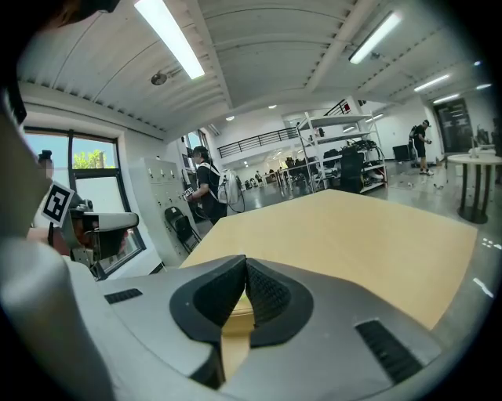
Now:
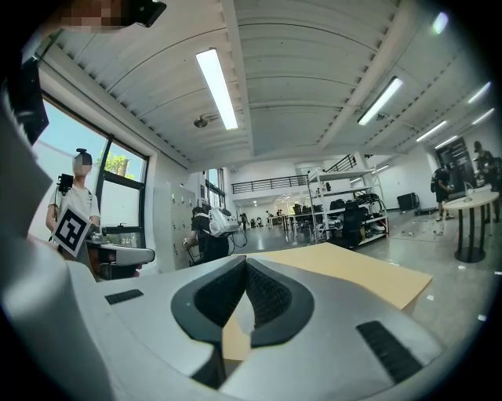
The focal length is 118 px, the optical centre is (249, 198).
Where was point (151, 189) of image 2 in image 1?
[127, 172]
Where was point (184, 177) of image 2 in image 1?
[161, 149]
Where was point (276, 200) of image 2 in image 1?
[267, 157]
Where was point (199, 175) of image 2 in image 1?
[178, 143]
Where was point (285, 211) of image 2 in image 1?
[277, 168]
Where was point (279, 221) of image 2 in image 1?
[273, 178]
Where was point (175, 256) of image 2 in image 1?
[168, 233]
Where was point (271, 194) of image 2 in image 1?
[261, 152]
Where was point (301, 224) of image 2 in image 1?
[295, 178]
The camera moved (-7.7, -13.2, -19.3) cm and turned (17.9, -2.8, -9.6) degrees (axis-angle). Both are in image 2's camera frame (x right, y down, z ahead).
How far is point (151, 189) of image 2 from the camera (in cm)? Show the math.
Match in image 1: (127, 172)
Lens distortion: too large to triangulate
Depth by eye ≈ 180.5 cm
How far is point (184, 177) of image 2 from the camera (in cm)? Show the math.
Match in image 1: (161, 149)
Lens distortion: too large to triangulate
Depth by eye ≈ 287.5 cm
